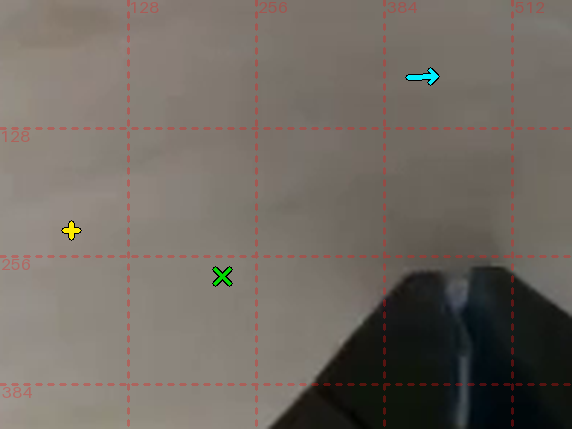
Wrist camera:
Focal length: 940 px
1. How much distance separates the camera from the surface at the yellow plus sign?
11.1 cm
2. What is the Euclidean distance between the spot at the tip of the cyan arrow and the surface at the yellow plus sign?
4.6 cm
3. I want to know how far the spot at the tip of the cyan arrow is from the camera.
9.6 cm
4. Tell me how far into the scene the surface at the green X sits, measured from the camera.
11.1 cm
